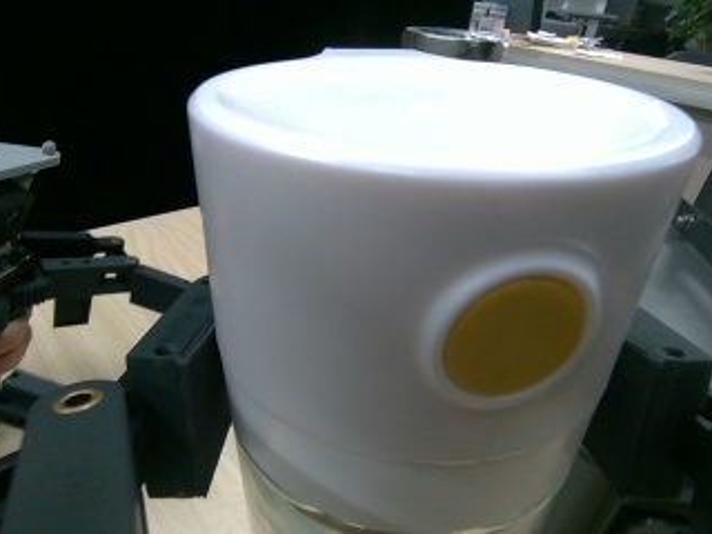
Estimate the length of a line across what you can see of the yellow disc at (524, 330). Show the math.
Physical span ≈ 1.7 cm
Edges: (446, 370), (583, 301)
Span in the image = √((583 − 446)² + (370 − 301)²) = 153 px
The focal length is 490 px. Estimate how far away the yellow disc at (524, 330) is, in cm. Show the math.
Depth = focal length × physical span ÷ span in the image = 490 × 1.7 ÷ 153 = 5.4 cm
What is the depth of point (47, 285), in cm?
23.6
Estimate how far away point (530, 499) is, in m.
0.074
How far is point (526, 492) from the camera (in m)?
0.073
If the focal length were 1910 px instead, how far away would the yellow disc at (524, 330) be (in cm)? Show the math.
Depth = focal length × physical span ÷ span in the image = 1910 × 1.7 ÷ 153 = 21.2 cm
